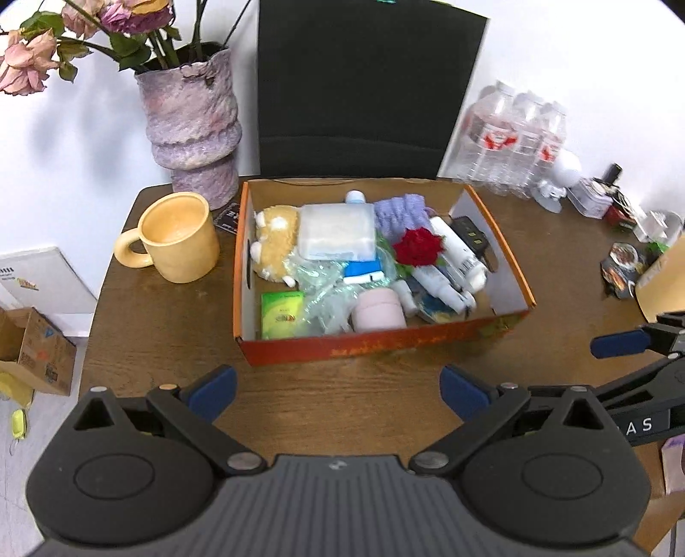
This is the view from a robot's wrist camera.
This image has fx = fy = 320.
Depth of the plush toy from the viewer (millimetres)? Digits only.
353
Where in the image do you see the green packet, and how far from the camera (in millimetres)?
(283, 315), 340mm
Locate an orange cardboard box with one point.
(377, 345)
